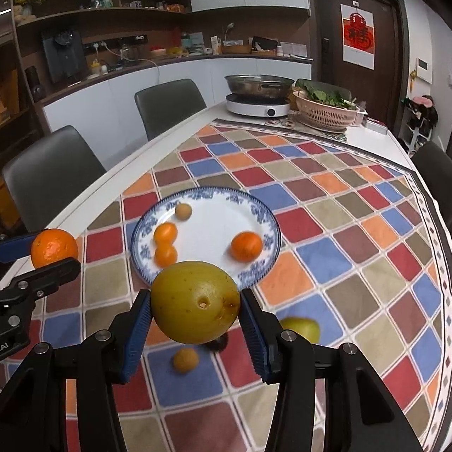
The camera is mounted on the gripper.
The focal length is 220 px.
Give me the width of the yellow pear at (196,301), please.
About 44 millimeters

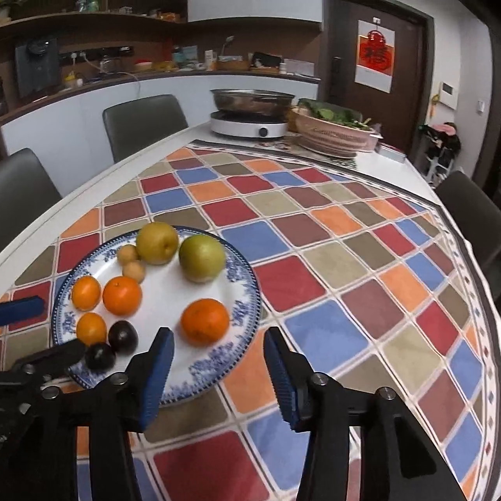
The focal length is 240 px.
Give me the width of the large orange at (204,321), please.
About 44 millimeters

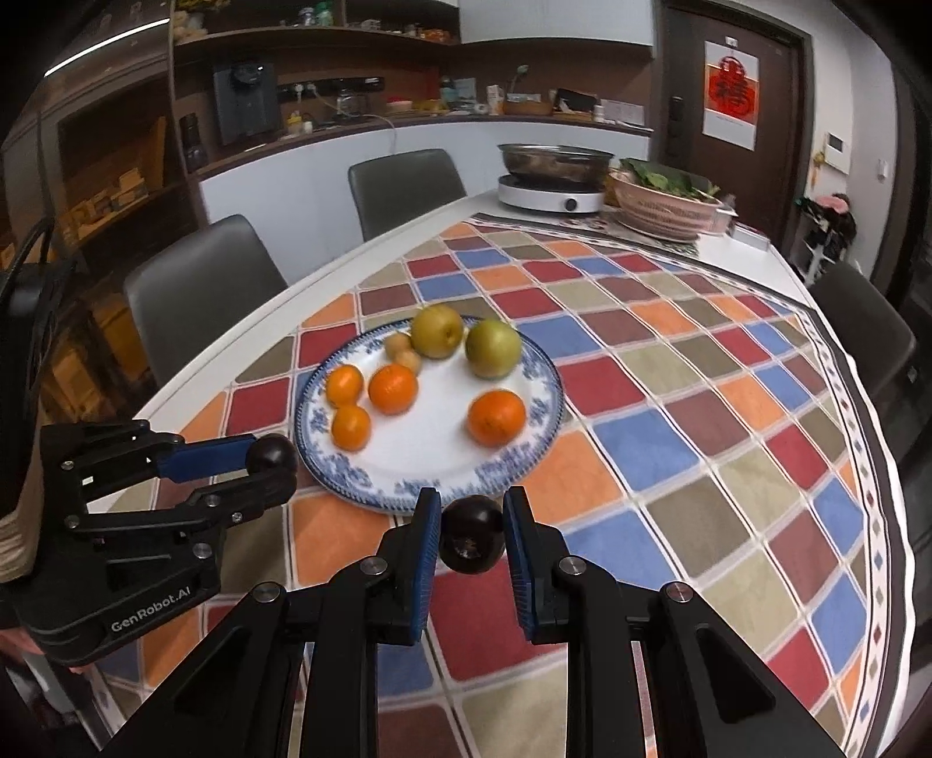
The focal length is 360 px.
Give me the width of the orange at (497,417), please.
About 43 millimeters

